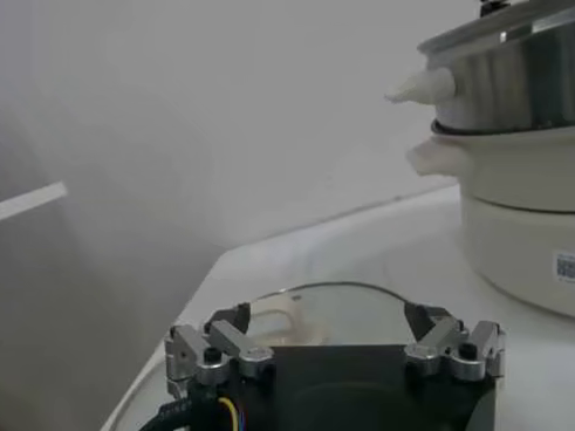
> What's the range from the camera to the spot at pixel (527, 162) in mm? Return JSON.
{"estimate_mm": 243}
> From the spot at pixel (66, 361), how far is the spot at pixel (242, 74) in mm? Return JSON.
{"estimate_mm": 722}
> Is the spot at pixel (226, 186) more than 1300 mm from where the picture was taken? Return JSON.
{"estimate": false}
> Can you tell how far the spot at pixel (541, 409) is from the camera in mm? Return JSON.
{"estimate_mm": 219}
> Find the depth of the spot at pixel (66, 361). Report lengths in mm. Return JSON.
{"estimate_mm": 857}
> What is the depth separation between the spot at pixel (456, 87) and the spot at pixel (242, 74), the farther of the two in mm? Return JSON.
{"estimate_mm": 351}
